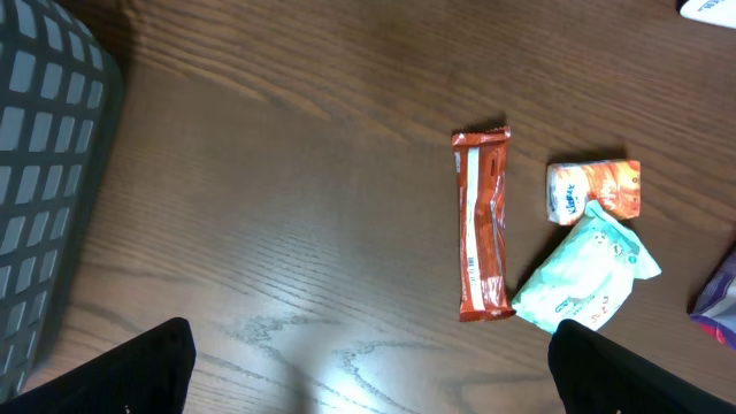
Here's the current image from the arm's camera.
viewer distance to the spot at 78,139 - 0.288 metres
the spot at 175,71 depth value - 0.340 metres
camera depth of the spot at 46,244 - 0.291 metres
the spot at 71,306 distance to camera - 0.358 metres
measured depth of the spot at 542,306 - 0.341 metres
